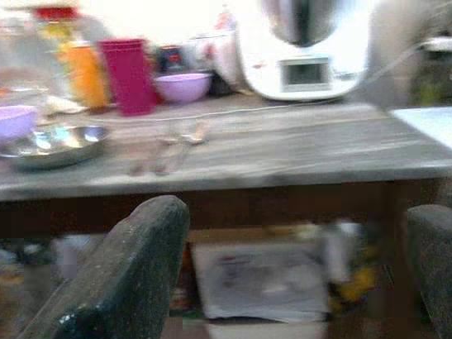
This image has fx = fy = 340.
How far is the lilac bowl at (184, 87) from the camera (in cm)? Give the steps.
True size ≈ 13.4 cm
Endpoints: (158, 90), (209, 86)
Apparent size = sqrt((209 - 158)^2 + (90 - 86)^2) = 51 px
Distance from the camera = focal length * true size / apparent size = 340 * 13.4 / 51 = 89.3 cm
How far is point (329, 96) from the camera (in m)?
0.754
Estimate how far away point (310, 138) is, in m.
0.519
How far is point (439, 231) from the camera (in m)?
0.082
